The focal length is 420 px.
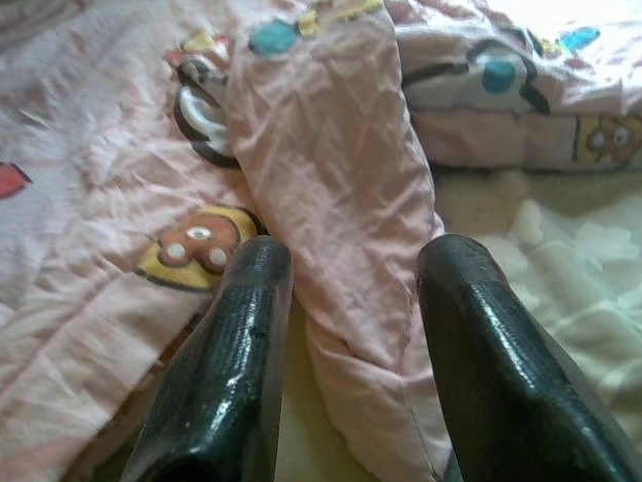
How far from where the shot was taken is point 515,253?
0.308 meters

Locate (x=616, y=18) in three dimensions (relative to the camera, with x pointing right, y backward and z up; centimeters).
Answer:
(38.0, -53.0, 28.6)

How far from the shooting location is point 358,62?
10.59 inches

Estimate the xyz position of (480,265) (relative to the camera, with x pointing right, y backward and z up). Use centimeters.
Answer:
(3.1, -8.1, -0.5)

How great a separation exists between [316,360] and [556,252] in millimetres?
202

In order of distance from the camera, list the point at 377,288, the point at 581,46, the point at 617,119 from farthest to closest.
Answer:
the point at 581,46
the point at 617,119
the point at 377,288

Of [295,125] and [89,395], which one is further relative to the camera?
[295,125]

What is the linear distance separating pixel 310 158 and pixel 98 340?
156 millimetres

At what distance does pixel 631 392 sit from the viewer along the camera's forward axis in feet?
0.793

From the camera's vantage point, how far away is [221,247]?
249 millimetres

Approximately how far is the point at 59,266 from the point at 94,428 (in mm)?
110

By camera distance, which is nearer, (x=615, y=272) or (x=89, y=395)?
(x=89, y=395)

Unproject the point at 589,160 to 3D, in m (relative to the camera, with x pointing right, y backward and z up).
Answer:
(0.232, -0.358, 0.069)

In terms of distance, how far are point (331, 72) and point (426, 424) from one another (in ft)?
0.709

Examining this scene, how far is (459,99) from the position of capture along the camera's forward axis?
0.324m

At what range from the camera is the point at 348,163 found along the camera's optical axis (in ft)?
0.863

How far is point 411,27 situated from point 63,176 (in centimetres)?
32.2

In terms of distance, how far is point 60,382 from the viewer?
7.48 inches

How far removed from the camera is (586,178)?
1.179 ft

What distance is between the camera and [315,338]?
0.750ft

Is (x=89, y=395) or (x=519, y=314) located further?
(x=89, y=395)

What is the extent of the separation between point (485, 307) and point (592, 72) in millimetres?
525

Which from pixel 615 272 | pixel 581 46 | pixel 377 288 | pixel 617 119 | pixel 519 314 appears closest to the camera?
pixel 519 314
